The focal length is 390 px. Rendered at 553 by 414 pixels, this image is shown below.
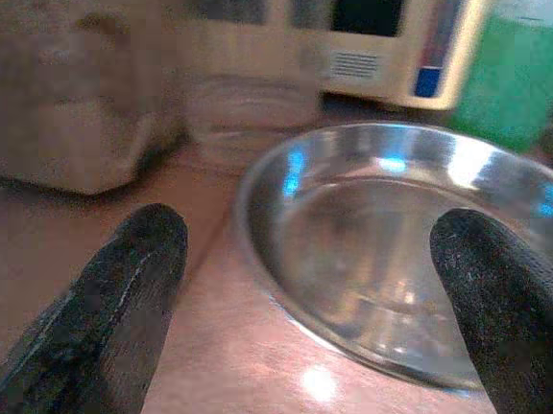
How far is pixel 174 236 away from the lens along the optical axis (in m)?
0.09

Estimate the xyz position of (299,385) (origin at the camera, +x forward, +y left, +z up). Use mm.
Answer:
(138, -8, -64)

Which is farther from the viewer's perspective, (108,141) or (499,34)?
(499,34)

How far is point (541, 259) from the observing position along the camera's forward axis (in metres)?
0.07

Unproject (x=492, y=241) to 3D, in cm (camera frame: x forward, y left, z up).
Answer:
(7.9, -4.5, -0.7)

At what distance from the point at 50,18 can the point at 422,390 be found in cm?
20.0

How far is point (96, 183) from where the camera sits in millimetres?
202

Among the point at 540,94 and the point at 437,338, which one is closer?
the point at 437,338

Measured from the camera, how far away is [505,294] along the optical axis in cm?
7.0

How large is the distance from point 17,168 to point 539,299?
0.22m

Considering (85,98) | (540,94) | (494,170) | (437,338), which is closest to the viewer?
(437,338)

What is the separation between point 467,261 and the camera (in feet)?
0.27

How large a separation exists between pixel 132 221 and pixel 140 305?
0.02 m

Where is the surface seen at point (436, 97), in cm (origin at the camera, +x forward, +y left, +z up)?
(25.6, -10.8, 7.4)

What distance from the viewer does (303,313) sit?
135 millimetres

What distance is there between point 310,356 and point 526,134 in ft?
0.71

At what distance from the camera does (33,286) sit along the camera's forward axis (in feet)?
0.57

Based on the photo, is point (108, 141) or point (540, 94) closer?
point (108, 141)

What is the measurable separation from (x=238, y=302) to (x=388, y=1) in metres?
0.20

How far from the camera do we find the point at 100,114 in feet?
0.60

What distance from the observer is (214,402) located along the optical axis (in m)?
0.14

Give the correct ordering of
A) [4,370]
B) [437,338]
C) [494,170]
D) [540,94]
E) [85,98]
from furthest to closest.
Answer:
[540,94]
[494,170]
[85,98]
[437,338]
[4,370]

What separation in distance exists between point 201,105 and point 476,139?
6.19 inches
